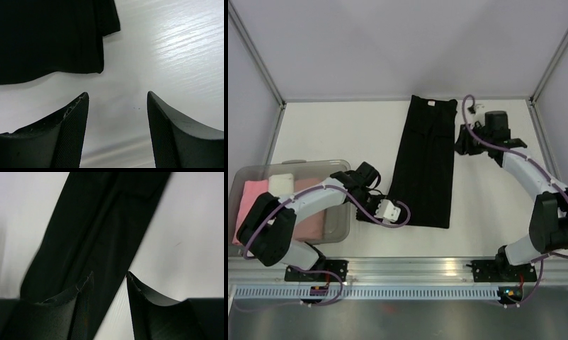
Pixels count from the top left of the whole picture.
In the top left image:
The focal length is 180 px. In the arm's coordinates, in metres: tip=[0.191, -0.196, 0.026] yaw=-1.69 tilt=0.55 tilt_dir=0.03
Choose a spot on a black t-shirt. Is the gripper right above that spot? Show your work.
Black t-shirt: pixel (27, 22)
Spot straight below the gripper: (118, 85)
Offset right in the picture ≈ -0.075 m
Offset up in the picture ≈ 0.057 m
Picture right, in the arm's axes = (cos(yaw), sin(yaw)) = (cos(-1.69), sin(-1.69)) = (-0.119, -0.993)
Picture up, in the arm's axes = (-sin(yaw), cos(yaw)) = (0.993, -0.119)
Move = offset right × picture right + offset up × picture up = -0.075 × (-0.119, -0.993) + 0.057 × (0.993, -0.119) = (0.066, 0.068) m
Goal = tip + move = (0.191, -0.196) + (0.066, 0.068) = (0.257, -0.128) m
Length of the move = √(0.066² + 0.068²) = 0.095 m
Lined up (within 0.02 m)? 0.095 ≥ 0.02, so no
